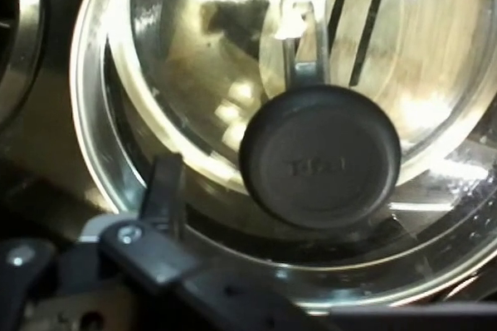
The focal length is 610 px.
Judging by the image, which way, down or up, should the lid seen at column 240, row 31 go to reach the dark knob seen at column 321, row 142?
down
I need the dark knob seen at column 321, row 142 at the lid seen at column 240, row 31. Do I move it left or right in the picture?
left
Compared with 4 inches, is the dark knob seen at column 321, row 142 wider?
No.
